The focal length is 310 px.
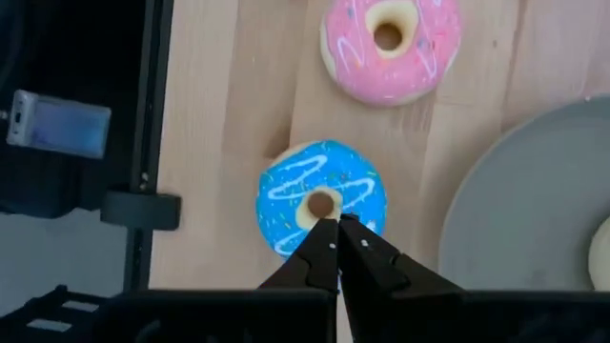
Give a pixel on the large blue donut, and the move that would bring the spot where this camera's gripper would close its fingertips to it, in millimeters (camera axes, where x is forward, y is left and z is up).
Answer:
(320, 199), offset (84, 2, 2)

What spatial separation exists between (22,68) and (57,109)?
59mm

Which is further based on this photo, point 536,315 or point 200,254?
point 200,254

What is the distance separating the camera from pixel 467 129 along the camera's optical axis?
205 mm

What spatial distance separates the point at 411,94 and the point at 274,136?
91 mm

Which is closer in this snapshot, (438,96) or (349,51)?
(349,51)

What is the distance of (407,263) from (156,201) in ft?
0.637

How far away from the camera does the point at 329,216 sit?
19.5 cm

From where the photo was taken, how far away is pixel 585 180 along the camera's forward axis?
199mm

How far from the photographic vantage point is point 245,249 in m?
0.222

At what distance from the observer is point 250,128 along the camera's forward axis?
213 millimetres

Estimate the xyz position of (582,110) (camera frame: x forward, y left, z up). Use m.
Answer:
(0.189, -0.170, 0.039)

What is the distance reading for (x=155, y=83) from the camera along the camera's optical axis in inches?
8.43

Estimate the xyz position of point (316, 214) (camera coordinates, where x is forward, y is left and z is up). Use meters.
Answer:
(0.196, -0.007, -0.026)

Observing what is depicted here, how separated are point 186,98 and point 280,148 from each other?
0.074 metres

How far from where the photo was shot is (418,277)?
0.063 meters

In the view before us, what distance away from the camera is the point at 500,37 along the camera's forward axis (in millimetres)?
198

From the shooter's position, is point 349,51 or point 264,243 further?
point 264,243
